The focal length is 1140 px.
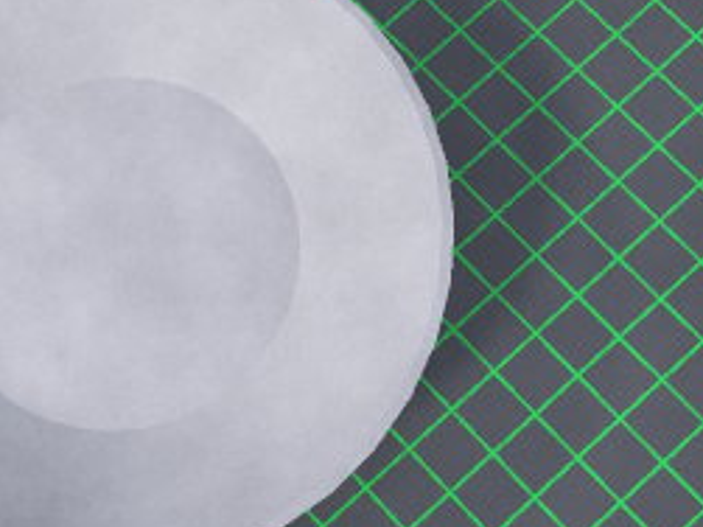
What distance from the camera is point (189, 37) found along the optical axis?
1.054ft

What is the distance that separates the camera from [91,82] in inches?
12.69

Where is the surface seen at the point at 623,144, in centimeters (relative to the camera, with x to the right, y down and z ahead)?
(7.4, -3.3, 32.8)

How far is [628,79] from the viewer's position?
0.334m

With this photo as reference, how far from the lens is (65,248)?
1.013 ft

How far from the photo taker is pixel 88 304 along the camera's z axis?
1.000 ft

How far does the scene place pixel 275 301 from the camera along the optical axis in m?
0.308

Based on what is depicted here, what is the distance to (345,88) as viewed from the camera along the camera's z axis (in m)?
0.311

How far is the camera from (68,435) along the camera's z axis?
0.964 feet

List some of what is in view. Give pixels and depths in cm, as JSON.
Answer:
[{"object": "plate", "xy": [110, 245], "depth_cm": 31.0}]
